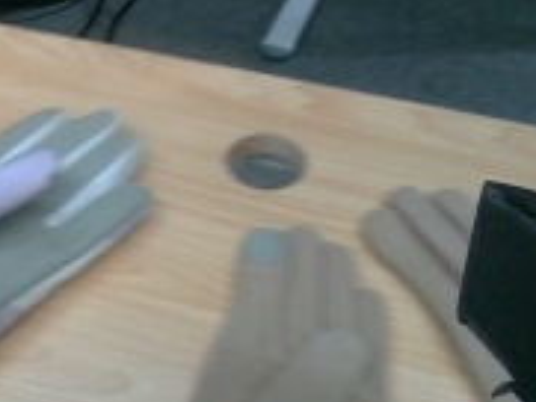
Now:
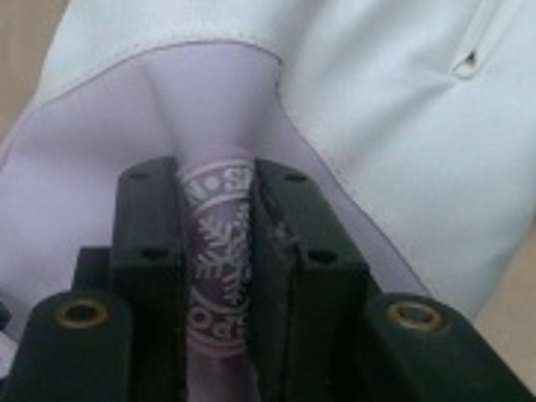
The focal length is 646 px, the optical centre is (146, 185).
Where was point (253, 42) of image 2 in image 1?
out of view
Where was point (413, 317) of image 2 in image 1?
on the gripper
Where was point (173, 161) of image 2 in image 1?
out of view
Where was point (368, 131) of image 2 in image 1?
out of view
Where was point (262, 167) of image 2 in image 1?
out of view
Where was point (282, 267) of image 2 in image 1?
on the gripper
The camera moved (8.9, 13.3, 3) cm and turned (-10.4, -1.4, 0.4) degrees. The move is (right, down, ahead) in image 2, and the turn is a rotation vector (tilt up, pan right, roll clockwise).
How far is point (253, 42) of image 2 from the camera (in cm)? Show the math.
In image 1: out of view, so can't triangulate
Depth: about 10.7 cm
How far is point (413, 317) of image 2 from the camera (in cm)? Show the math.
In image 1: it moves with the camera, so can't triangulate
Depth: about 7.1 cm
